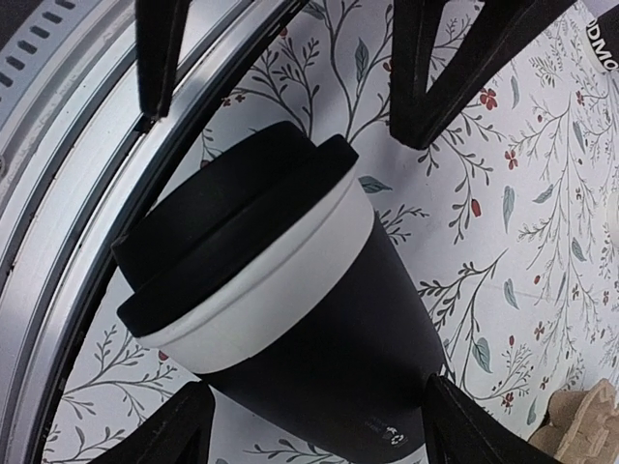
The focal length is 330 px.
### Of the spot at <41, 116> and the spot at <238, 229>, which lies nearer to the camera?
the spot at <238, 229>

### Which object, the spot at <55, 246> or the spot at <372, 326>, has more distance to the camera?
the spot at <55, 246>

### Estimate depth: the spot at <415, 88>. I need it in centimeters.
10 cm

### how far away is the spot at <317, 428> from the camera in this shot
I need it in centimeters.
9 cm

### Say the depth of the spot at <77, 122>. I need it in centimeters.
13 cm

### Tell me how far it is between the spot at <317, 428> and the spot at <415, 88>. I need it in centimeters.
11 cm

